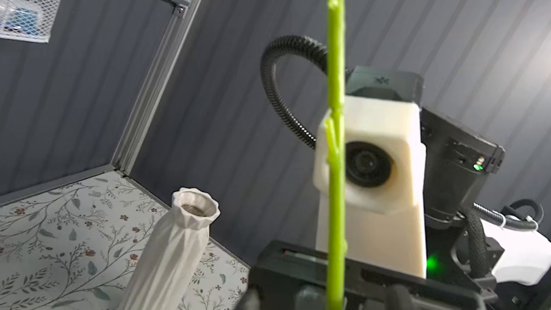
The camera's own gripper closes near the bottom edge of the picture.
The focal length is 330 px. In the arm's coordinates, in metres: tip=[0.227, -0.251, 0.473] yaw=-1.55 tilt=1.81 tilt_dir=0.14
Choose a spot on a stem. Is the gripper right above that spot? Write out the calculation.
Stem: pixel (336, 283)
Going straight down, the gripper lands: below the image
Gap right in the image ≈ 0.002 m
Gap up in the image ≈ 0.005 m
Image right, in the arm's axes = (cos(yaw), sin(yaw)) = (cos(-1.55), sin(-1.55)) = (0.021, -1.000)
Image up, in the arm's axes = (-sin(yaw), cos(yaw)) = (1.000, 0.021)
Move = gap right × image right + gap up × image up = 0.002 × (0.021, -1.000) + 0.005 × (1.000, 0.021) = (0.005, -0.002) m
Target = tip + move = (0.227, -0.251) + (0.005, -0.002) = (0.232, -0.253) m
Distance to move = √(0.005² + (-0.002)²) = 0.005 m
Lined up (within 0.02 m)? 0.005 < 0.02, so yes
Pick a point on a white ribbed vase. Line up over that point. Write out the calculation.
White ribbed vase: pixel (172, 253)
Going straight down, the gripper lands: below the image
Gap right in the image ≈ -0.094 m
Gap up in the image ≈ 0.341 m
Image right, in the arm's axes = (cos(yaw), sin(yaw)) = (cos(-1.55), sin(-1.55)) = (0.021, -1.000)
Image up, in the arm's axes = (-sin(yaw), cos(yaw)) = (1.000, 0.021)
Move = gap right × image right + gap up × image up = -0.094 × (0.021, -1.000) + 0.341 × (1.000, 0.021) = (0.339, 0.101) m
Target = tip + move = (0.227, -0.251) + (0.339, 0.101) = (0.566, -0.150) m
Distance to move = √(0.339² + 0.101²) = 0.354 m
Already lined up (within 0.02 m)? 0.354 ≥ 0.02, so no
